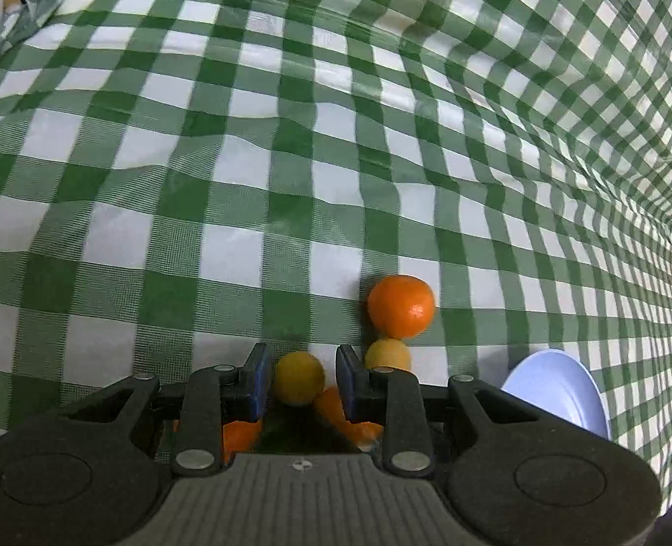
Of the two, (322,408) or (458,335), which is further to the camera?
(458,335)

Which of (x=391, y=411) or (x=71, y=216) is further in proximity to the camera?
(x=71, y=216)

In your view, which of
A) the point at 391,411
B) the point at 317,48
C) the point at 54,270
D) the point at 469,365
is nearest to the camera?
the point at 391,411

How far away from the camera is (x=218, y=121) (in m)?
0.21

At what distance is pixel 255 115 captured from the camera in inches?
8.93

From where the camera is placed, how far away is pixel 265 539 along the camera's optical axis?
4.2cm

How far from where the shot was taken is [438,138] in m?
0.31

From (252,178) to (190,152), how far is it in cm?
4.0

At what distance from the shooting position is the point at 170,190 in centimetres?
18.0

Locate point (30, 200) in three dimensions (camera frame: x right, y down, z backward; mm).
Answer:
(-158, -37, -139)

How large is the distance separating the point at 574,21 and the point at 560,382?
0.41 metres

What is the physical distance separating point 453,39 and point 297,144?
0.817ft

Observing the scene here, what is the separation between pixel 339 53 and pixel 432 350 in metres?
0.27

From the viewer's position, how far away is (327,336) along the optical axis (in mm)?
199

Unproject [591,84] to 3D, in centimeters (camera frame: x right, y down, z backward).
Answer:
(36.1, -25.4, -36.7)

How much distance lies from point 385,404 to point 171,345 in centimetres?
10.8

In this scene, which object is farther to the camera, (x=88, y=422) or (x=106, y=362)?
(x=106, y=362)

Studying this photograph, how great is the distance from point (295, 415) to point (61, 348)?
0.12m

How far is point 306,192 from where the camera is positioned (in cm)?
22.0

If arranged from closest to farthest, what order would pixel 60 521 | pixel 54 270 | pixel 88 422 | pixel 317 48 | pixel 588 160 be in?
1. pixel 60 521
2. pixel 88 422
3. pixel 54 270
4. pixel 317 48
5. pixel 588 160

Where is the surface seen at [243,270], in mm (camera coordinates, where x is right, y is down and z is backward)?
(-48, -1, -187)

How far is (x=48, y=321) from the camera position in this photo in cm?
12.9

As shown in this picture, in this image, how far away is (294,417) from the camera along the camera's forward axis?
172mm
